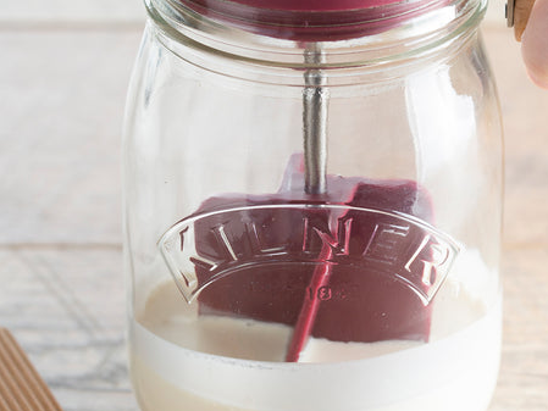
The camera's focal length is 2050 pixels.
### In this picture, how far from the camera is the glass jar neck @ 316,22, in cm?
56 centimetres

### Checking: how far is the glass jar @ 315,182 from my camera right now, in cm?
61 centimetres

